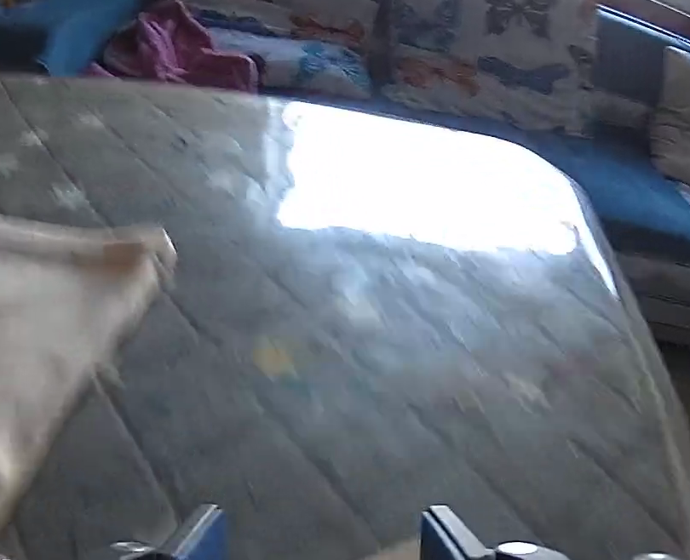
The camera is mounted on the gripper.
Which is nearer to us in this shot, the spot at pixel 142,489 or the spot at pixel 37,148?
the spot at pixel 142,489
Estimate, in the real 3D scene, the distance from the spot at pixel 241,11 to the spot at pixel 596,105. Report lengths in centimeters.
104.8 centimeters
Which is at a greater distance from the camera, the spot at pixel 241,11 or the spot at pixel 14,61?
the spot at pixel 241,11
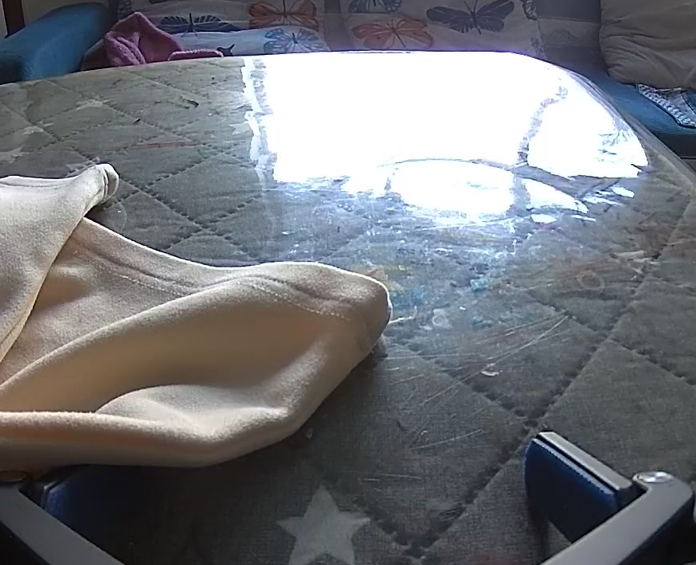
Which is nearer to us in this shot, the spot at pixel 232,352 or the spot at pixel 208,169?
the spot at pixel 232,352
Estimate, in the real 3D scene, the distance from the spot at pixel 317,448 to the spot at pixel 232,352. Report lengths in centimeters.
3.8 centimeters
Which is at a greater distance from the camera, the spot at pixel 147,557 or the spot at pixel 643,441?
the spot at pixel 643,441
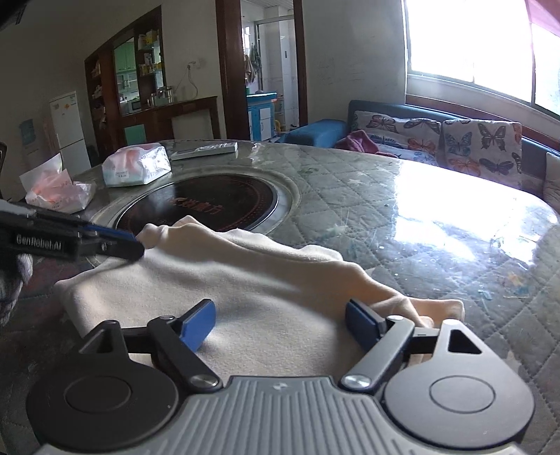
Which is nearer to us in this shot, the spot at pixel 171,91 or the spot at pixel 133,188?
the spot at pixel 133,188
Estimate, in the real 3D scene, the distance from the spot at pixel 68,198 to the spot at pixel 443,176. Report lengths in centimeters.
67.0 centimeters
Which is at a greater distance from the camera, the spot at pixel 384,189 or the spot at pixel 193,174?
the spot at pixel 193,174
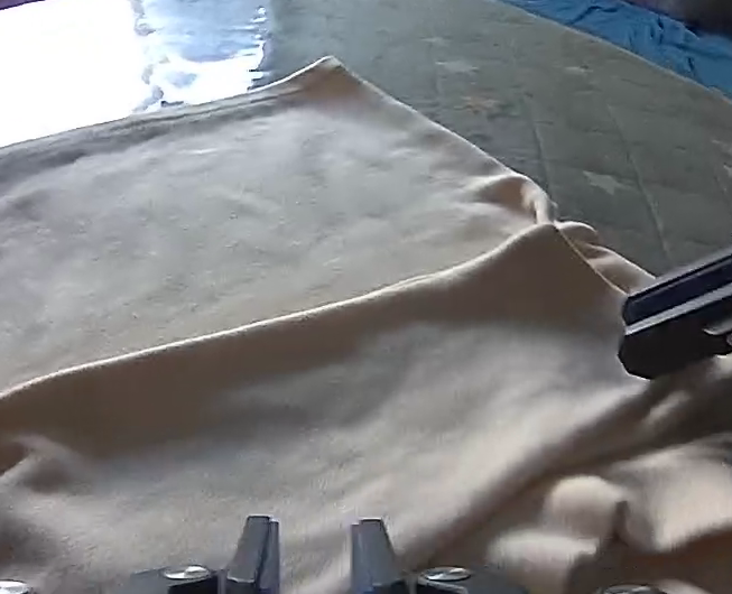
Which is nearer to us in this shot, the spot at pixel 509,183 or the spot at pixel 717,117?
the spot at pixel 509,183
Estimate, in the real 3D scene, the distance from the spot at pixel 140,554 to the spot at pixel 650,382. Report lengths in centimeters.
15.4 centimeters
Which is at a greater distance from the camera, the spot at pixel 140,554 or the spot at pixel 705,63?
the spot at pixel 705,63
